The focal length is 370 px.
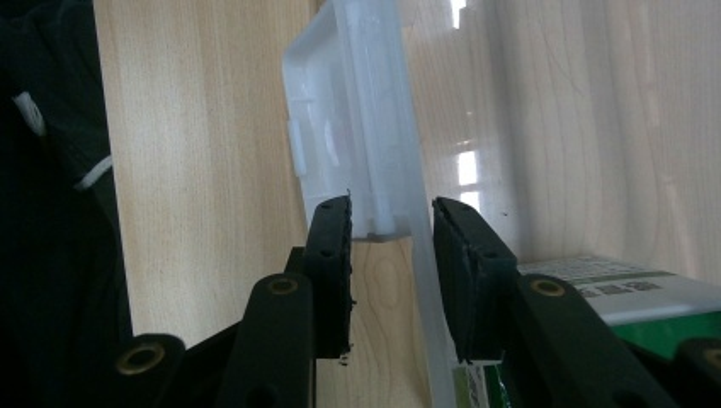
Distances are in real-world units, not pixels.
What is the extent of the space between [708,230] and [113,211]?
1.116ft

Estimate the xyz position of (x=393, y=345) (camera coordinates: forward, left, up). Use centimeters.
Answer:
(18.0, -1.6, -6.9)

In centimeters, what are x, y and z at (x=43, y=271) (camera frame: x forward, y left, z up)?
(24.0, 20.7, -4.4)

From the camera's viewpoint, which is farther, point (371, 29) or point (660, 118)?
point (660, 118)

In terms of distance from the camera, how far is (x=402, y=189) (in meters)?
0.095

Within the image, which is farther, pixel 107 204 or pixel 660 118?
pixel 107 204

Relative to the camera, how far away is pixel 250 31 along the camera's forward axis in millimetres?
183

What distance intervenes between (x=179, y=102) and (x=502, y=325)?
0.179 meters

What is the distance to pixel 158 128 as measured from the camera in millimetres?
185

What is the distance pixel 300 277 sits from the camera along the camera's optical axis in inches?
2.92

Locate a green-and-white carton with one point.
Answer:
(613,284)

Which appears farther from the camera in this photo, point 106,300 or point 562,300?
point 106,300

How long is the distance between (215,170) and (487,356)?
0.501 feet

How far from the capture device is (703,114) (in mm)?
173

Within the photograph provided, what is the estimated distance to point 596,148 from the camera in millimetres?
175

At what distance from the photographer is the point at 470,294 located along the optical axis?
76 millimetres

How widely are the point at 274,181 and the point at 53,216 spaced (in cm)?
17.1

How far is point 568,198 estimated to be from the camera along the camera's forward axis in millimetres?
176
